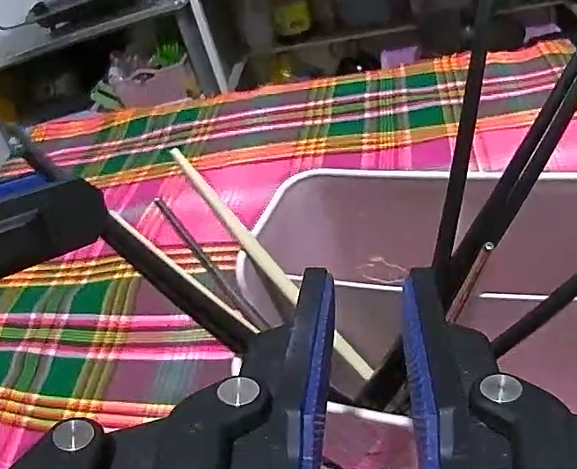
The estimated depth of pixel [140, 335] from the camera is 39 centimeters.
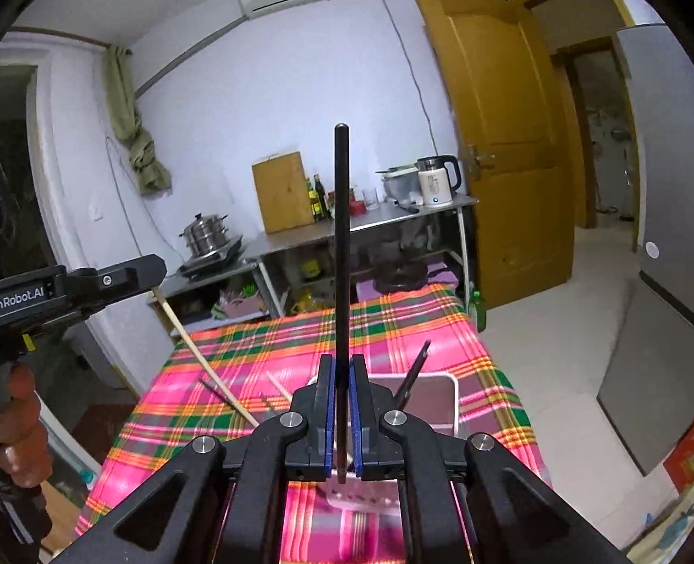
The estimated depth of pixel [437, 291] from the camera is 63 centimeters.
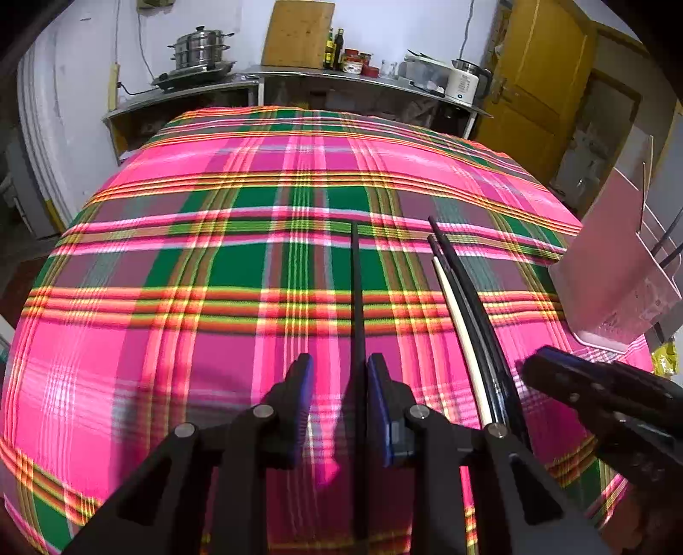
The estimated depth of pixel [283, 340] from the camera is 13 centimeters.
